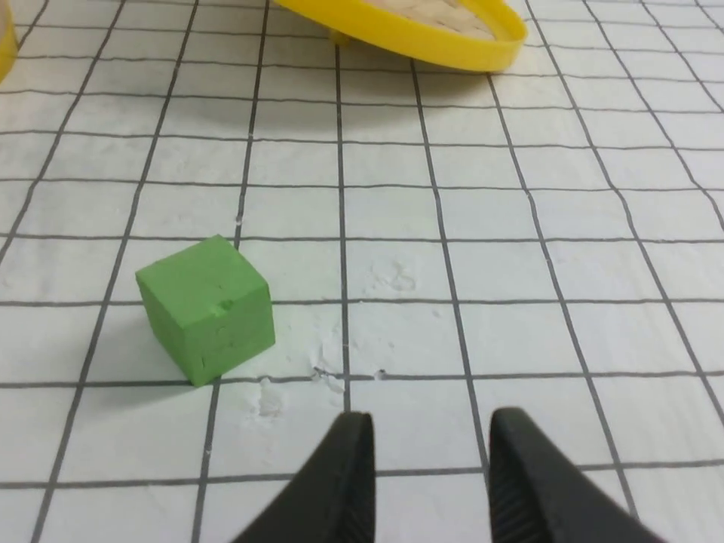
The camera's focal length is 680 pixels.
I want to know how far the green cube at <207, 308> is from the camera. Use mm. 236 mm
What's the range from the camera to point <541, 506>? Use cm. 8.1 cm
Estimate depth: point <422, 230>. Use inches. 12.7 in
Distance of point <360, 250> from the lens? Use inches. 12.2 in
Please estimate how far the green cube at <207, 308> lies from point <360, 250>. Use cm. 9.3 cm
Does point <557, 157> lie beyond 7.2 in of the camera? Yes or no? Yes
